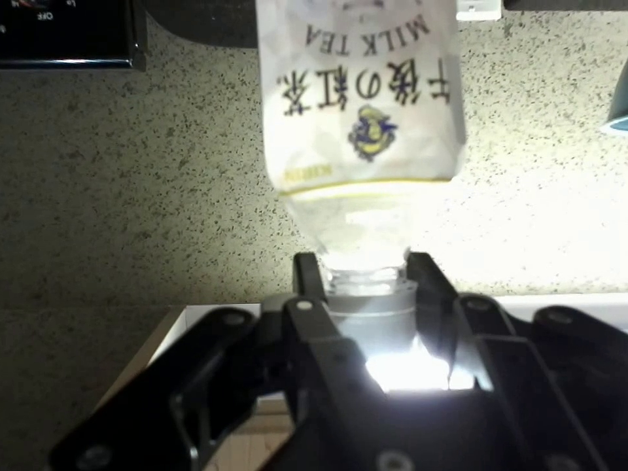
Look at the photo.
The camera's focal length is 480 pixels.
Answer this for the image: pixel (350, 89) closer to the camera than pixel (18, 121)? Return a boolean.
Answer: true
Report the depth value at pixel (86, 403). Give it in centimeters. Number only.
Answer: 53.4
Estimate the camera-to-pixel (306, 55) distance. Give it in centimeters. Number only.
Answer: 14.0
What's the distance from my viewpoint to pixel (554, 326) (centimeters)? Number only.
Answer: 12.2
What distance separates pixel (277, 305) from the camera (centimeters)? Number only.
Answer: 13.6
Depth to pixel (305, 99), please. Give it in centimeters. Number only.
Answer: 14.2
